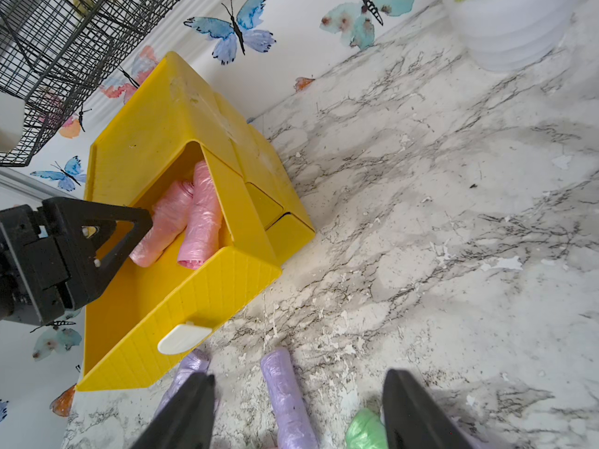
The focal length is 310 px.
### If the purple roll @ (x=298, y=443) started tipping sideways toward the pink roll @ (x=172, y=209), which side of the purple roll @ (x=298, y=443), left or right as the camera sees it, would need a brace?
left

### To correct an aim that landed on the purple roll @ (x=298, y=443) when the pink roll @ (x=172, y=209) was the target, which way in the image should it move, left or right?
left

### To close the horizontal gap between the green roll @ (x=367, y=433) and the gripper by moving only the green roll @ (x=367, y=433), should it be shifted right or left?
left

